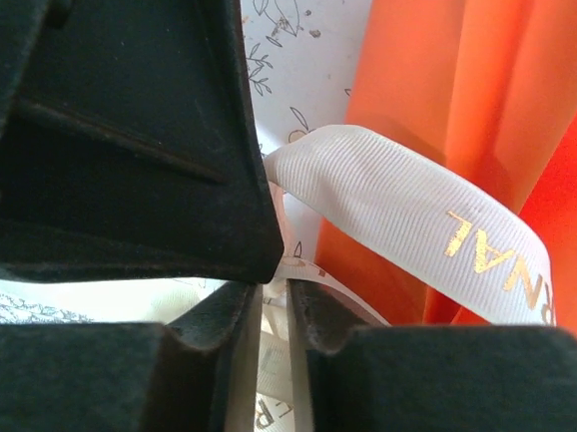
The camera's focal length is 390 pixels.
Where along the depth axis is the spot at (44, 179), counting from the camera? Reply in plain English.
Depth: 6.4 cm.
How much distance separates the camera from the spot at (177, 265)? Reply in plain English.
About 8.4 cm.
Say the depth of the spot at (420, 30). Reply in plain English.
That's 13.2 cm.
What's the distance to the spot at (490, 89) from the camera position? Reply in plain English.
The depth is 12.9 cm.
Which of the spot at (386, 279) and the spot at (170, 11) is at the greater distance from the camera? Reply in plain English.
The spot at (386, 279) is further.
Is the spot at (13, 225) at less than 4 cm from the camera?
nope
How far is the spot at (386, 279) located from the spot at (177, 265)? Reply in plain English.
About 7.6 cm apart.
